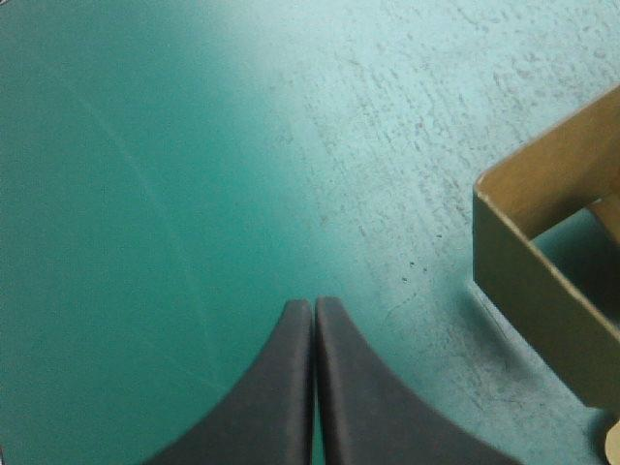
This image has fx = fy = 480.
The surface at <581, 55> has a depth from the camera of 38 centimeters.
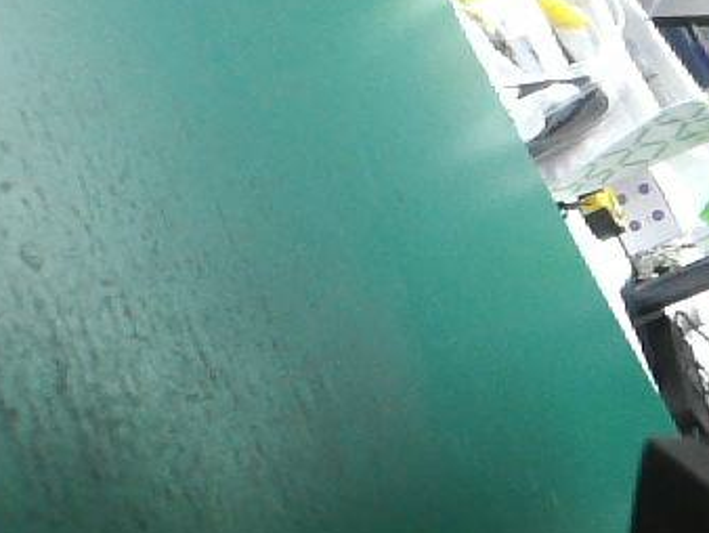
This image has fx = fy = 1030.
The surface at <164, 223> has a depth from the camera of 38 centimeters.
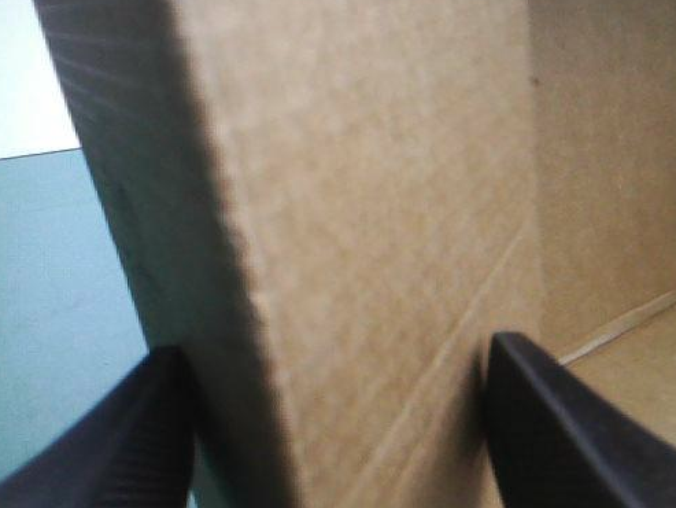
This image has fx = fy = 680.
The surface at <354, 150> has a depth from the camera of 8 centimeters.
